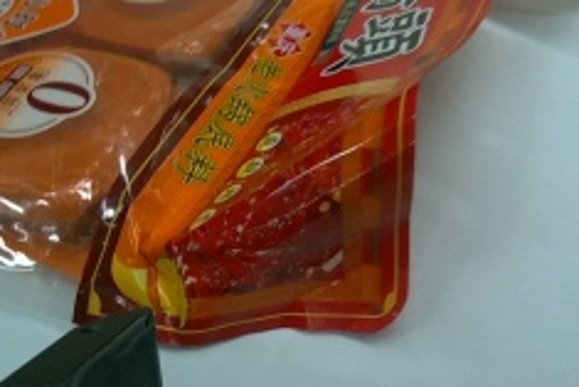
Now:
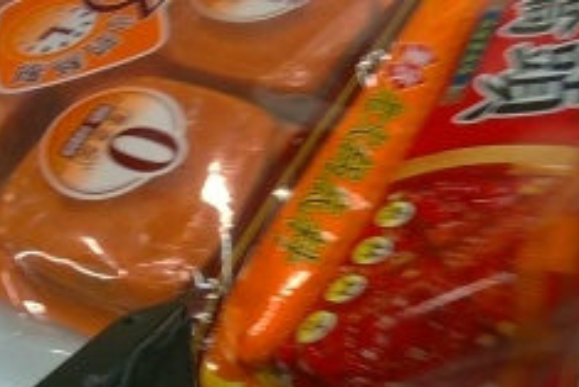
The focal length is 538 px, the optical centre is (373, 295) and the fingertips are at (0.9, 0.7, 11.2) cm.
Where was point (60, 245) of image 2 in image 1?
out of view
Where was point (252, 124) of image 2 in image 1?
[152, 80]
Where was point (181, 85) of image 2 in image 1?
[91, 51]
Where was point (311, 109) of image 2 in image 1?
[204, 71]
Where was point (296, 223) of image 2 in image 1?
[192, 155]
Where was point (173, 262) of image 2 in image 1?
[85, 184]
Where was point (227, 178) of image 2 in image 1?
[131, 120]
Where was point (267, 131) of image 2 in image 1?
[165, 85]
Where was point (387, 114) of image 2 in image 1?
[268, 75]
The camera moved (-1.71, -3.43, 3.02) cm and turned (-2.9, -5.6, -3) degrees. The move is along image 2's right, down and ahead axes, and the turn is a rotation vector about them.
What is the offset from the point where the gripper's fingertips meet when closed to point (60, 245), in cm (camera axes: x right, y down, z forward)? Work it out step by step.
Match in image 1: out of view, so can't triangulate
Depth by eye ≈ 12.9 cm
Right of the camera = (x - centre x) * depth / focal length = (60 - 373) * 12.9 / 538 = -7.5 cm
Down from the camera = (y - centre y) * depth / focal length = (245 - 295) * 12.9 / 538 = -1.2 cm
From the fingertips = (right, down, depth) - fingertips = (-7.5, -1.2, 12.9) - (0.9, 0.7, 11.2) = (-8.4, -1.9, 1.7) cm
Is that point where the fingertips would close? no
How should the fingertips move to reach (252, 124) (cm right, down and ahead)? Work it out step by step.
Match in image 1: (152, 80)
Lens distortion: small
With the camera's turn undone = (152, 80) rotated by (2.9, 5.6, 3) degrees = (219, 46)
Shift in y = 46 - 124 = -78 px
Pixels from centre = 46 - 295 = -249 px
Depth = (focal length * move down - pixels from centre * move ahead) / shift = (538 * (-3.43) - (-249) * 3.02) / (-78) = (-1845.34 - (-751.98)) / (-78) = -1093.36 / (-78) = 14.0 cm
Right of the camera = (x - centre x) * depth / focal length = (252 - 373) * 14.0 / 538 = -3.1 cm
Down from the camera = (y - centre y) * depth / focal length = (124 - 295) * 14.0 / 538 = -4.4 cm
From the fingertips = (right, down, depth) - fingertips = (-3.1, -4.4, 14.0) - (0.9, 0.7, 11.2) = (-4.0, -5.1, 2.8) cm
Is that point where the fingertips would close? no
